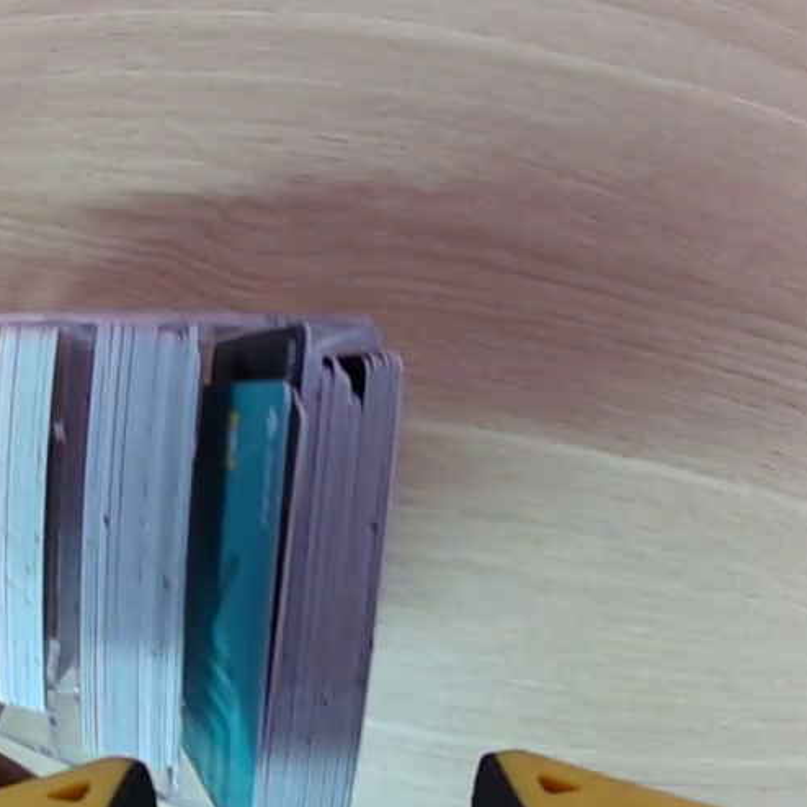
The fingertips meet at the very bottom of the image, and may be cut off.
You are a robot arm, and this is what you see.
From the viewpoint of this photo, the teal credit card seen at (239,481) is 12 cm away.
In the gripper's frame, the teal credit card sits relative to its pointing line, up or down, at 3 cm up.
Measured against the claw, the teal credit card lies left.
